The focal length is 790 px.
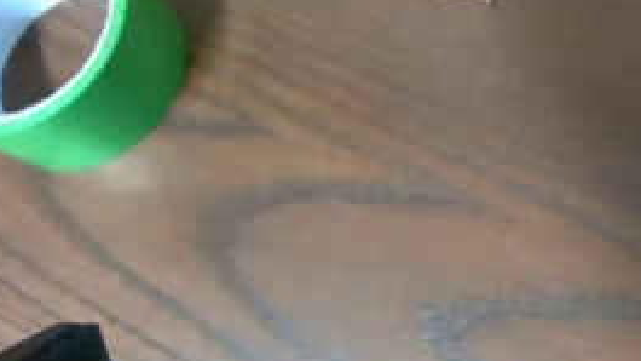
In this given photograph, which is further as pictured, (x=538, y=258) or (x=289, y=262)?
(x=289, y=262)

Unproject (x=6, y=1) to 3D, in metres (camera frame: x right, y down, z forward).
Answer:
(-0.129, -0.076, 0.353)

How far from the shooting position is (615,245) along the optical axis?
0.274 metres

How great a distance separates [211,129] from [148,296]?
0.068 metres

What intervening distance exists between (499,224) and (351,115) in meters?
0.074

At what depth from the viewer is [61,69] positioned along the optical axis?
1.180 feet

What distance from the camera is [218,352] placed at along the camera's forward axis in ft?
1.009

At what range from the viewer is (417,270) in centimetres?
29.3

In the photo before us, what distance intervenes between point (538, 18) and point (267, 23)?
114mm

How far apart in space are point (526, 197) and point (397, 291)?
58mm

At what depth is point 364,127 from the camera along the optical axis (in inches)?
12.32

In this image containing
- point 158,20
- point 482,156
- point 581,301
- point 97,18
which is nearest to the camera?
point 581,301

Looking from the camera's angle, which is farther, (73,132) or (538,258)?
(73,132)

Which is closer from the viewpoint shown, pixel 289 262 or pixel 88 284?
pixel 289 262

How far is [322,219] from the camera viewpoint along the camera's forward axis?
309 mm

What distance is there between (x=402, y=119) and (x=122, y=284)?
124 millimetres

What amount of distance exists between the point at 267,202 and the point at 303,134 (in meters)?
0.030

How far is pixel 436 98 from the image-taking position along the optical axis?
1.009 feet

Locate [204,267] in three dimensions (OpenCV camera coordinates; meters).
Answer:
(-0.042, 0.032, 0.317)

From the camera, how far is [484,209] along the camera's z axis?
0.954ft

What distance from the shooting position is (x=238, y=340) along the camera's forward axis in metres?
0.306

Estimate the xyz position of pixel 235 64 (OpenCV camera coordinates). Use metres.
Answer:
(-0.034, -0.049, 0.337)

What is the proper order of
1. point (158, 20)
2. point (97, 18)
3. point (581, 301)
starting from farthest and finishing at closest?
point (97, 18), point (158, 20), point (581, 301)
